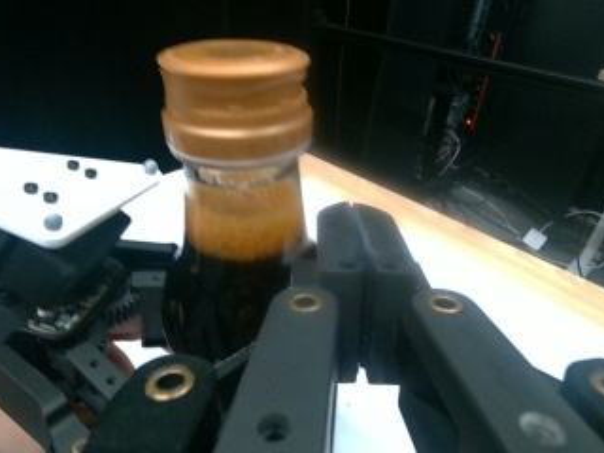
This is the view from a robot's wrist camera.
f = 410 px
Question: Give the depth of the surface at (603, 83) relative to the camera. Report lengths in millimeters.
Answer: 816 mm

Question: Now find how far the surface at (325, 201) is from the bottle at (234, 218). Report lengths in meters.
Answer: 0.418 m

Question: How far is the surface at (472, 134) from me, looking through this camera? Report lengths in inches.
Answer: 71.1 in

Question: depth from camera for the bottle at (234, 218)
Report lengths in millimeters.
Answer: 118 mm

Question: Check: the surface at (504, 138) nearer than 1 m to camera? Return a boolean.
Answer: false

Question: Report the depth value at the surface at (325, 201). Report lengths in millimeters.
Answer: 532 mm

